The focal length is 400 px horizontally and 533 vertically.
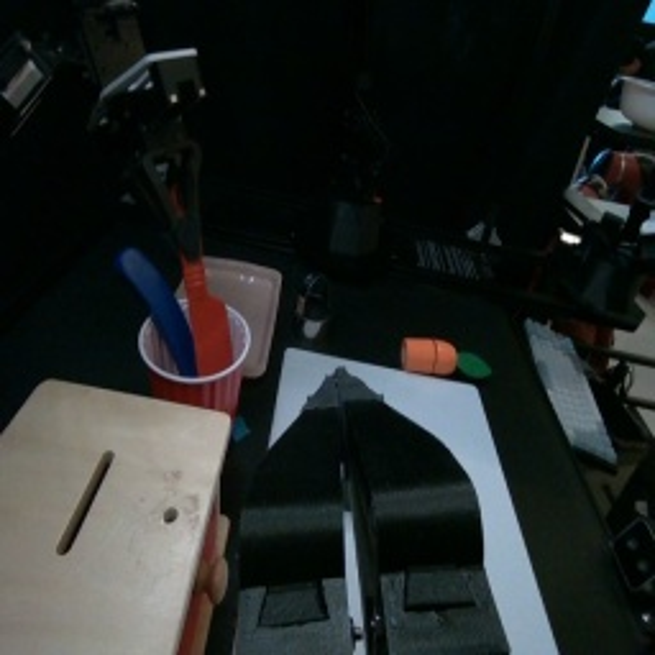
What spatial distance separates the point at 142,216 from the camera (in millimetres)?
737
